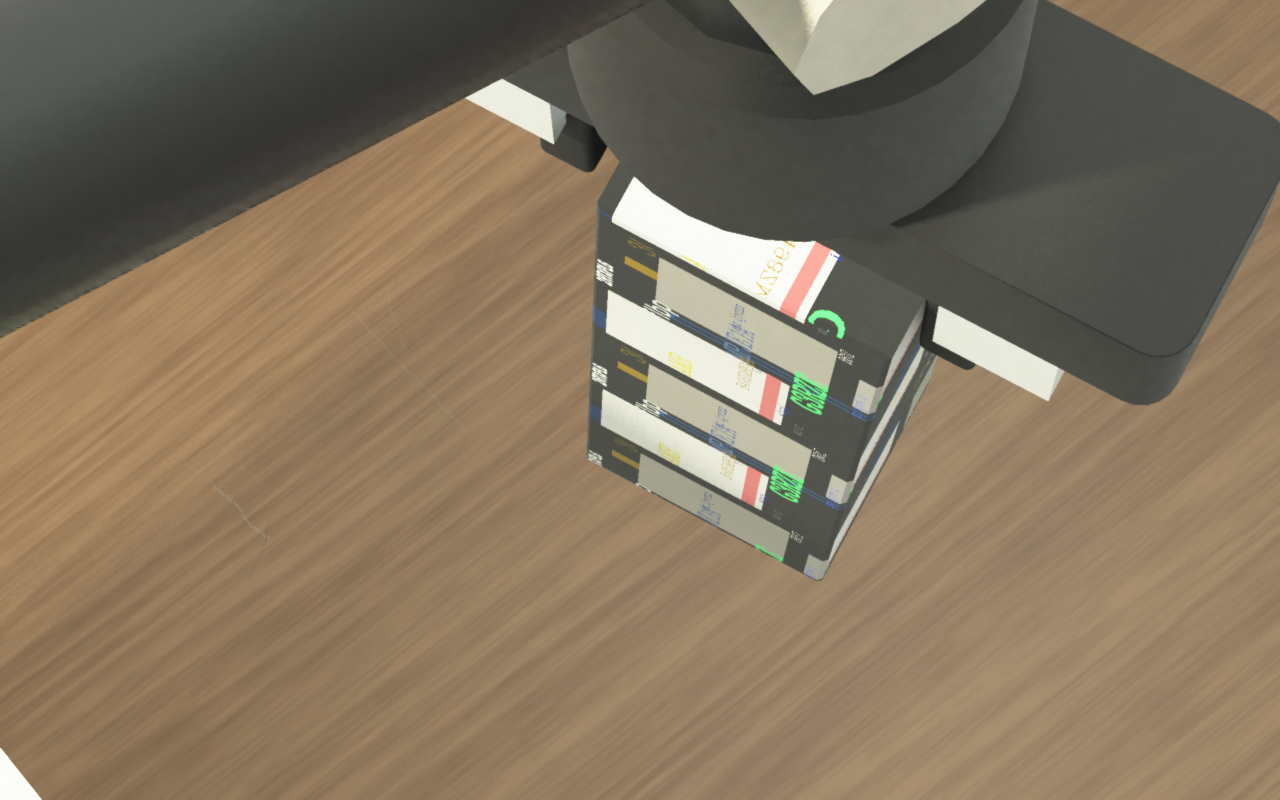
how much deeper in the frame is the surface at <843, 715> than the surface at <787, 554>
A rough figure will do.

~4 ft

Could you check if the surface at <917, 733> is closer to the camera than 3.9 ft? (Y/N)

N

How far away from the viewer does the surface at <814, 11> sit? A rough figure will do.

~2 ft

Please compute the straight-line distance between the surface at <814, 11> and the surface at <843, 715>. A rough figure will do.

~5 ft

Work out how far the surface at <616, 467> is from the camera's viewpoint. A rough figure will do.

~3 ft

